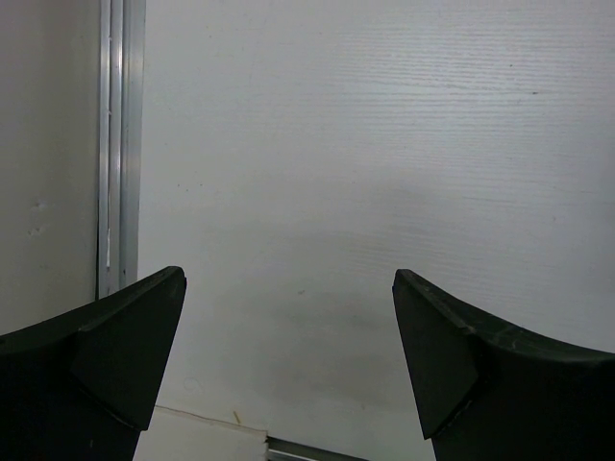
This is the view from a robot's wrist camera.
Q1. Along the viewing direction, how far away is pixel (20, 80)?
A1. 311 mm

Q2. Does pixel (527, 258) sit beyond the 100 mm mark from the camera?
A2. yes

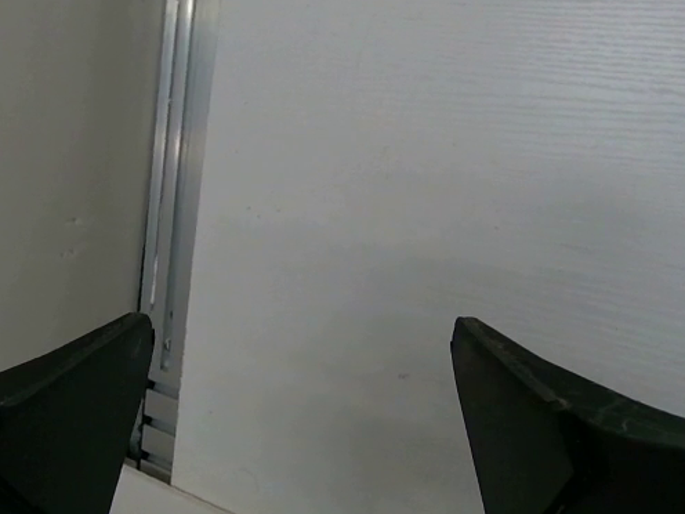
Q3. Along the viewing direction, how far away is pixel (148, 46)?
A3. 398 mm

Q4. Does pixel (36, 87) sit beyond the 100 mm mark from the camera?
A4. yes

